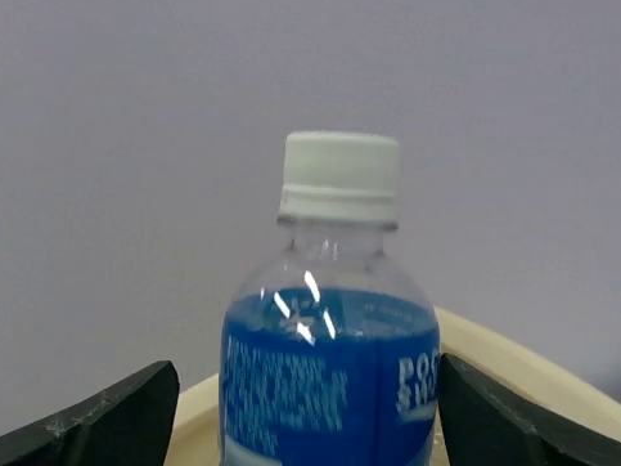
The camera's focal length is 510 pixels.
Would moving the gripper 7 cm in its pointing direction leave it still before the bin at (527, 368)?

no

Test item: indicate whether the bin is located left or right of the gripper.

right

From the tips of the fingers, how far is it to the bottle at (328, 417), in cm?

3.6 cm

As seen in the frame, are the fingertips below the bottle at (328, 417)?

no

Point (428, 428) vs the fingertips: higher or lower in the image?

lower

